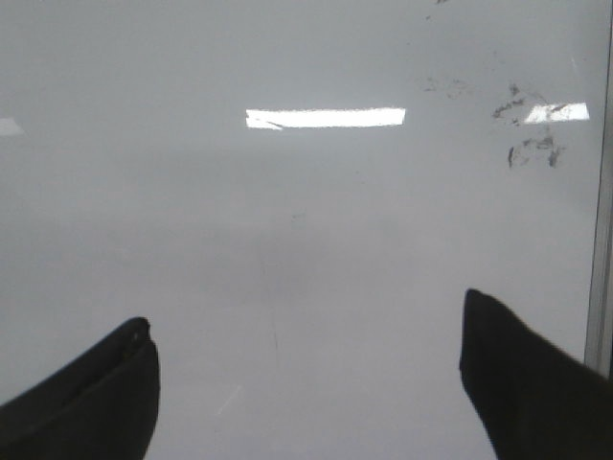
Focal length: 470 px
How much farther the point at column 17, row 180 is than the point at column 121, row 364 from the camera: 238 mm.
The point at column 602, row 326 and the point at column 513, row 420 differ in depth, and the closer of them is the point at column 513, row 420.
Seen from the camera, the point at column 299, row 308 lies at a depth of 353 mm.
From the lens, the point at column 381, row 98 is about 334 mm away.
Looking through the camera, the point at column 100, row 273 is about 345 mm away.
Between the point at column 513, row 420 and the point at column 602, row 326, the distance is 323 mm.
